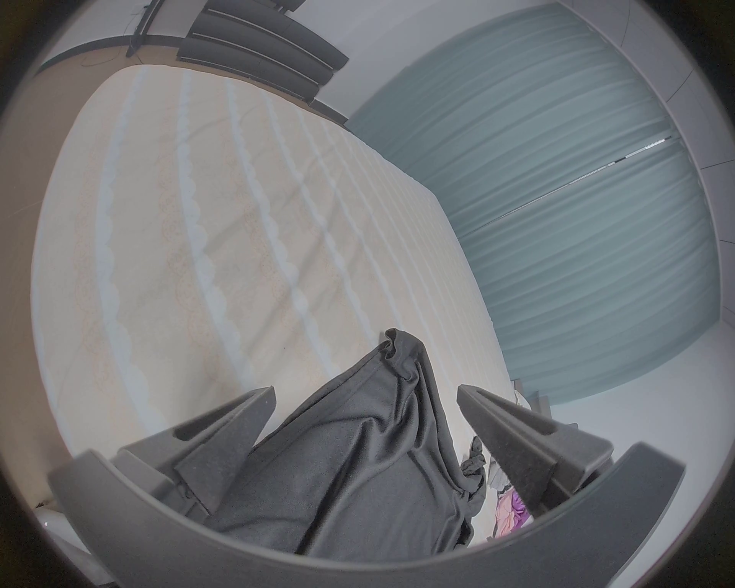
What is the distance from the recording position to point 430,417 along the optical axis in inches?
9.26

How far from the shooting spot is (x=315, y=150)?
12.11 inches

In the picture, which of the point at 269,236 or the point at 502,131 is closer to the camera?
the point at 269,236

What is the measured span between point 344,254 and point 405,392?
200mm

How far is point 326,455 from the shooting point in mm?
141

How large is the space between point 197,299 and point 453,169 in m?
1.707

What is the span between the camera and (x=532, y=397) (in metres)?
1.321

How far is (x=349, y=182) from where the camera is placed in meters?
0.352

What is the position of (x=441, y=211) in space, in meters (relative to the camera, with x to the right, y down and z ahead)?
(0.453, -0.495, 1.101)

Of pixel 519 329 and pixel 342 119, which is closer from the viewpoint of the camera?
pixel 519 329

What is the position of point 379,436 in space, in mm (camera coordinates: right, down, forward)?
(14, 154, 186)

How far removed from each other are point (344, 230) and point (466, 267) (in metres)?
0.933

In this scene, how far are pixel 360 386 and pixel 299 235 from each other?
0.181m

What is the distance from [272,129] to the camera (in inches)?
9.40

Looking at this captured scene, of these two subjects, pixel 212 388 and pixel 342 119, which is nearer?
pixel 212 388

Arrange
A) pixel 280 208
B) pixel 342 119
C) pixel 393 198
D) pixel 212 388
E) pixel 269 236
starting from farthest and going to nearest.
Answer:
pixel 342 119 > pixel 393 198 > pixel 280 208 > pixel 269 236 > pixel 212 388

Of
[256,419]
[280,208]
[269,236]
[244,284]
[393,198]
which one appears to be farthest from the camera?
[393,198]

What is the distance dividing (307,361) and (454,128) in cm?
183.7

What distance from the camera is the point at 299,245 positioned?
0.692 feet

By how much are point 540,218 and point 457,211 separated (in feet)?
2.015

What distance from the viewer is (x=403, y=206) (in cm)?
54.1

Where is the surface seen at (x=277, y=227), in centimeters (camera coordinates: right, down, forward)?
(-9.6, -7.1, 19.6)

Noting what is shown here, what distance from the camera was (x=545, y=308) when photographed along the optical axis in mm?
1154
